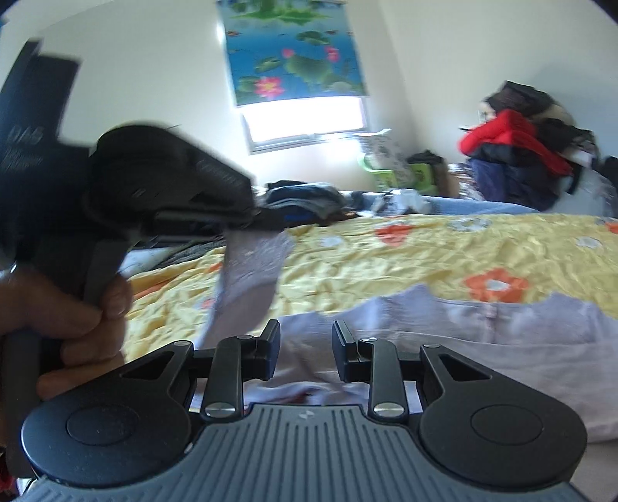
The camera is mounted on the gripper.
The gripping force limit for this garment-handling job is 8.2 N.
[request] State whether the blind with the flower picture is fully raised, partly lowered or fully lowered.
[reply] Partly lowered
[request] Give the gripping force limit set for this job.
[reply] 8.2 N
[request] Can you tell if the spot at column 241, row 108 is more than 0.9m away from the camera?
[reply] yep
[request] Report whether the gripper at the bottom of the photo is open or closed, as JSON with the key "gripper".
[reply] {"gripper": "open"}
[request] Which is the more distant of the spot at column 279, row 133 and the yellow quilt at column 386, row 267?
[reply] the spot at column 279, row 133
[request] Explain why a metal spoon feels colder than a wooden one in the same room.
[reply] Metal conducts heat away from your hand faster than wood does.
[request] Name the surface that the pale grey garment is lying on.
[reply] A yellow floral bed covering
